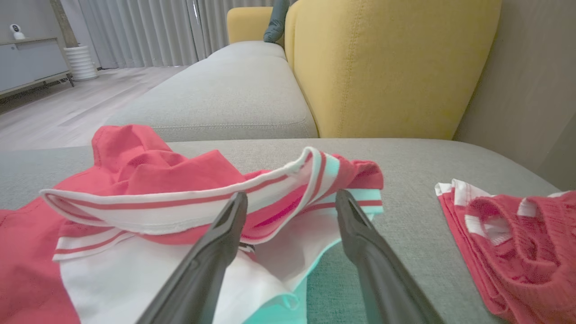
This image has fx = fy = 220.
<question>What depth does the camera see pixel (101, 220) at (centimeters)?</question>
<answer>That's 13.4 centimeters.</answer>
<question>Need to know how much deeper the yellow backrest near (387, 68) is than the waistband near (179, 204). (in centimeters)</question>
<answer>29.6 centimeters, approximately.</answer>
<question>How far is pixel (399, 24) from me, looking through this camera (centimeters)?</question>
<answer>It's about 37.4 centimeters away.</answer>
<question>Is distance camera to pixel (160, 264) smaller than 20 centimeters? (yes/no)</question>
<answer>Yes</answer>
<question>how far away is the yellow backrest near (387, 68) from the waistband near (179, 204)
(in centimeters)</question>
<answer>Roughly 44.4 centimeters.</answer>
<question>Which one is more in the foreground, pixel (211, 241) or pixel (62, 298)?</question>
<answer>Pretty sure it's pixel (211, 241).</answer>
<question>Please tell me the depth of pixel (341, 143) as seen from the camera. (in centimeters)</question>
<answer>35.7 centimeters, roughly.</answer>
